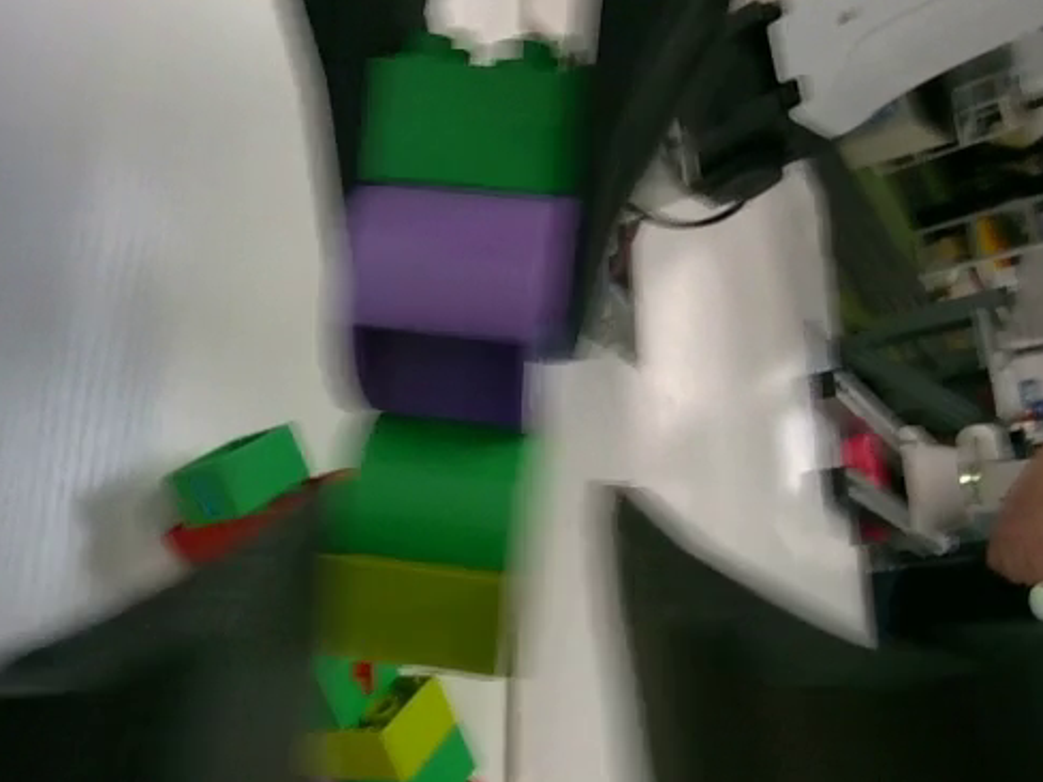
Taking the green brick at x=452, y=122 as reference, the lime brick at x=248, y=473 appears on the left side in the photo.
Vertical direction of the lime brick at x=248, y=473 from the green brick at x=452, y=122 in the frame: down
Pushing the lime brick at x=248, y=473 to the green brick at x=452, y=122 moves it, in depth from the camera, closer
